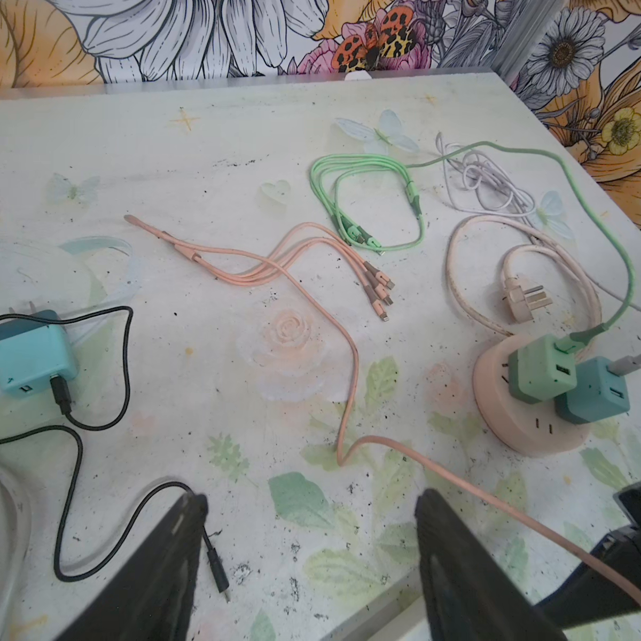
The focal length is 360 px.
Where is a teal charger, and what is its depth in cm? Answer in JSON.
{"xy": [30, 348], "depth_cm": 24.3}
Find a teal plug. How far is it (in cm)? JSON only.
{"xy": [600, 399], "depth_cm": 28.1}
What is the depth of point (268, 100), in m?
0.47
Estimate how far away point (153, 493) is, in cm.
23.9
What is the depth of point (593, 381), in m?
0.29
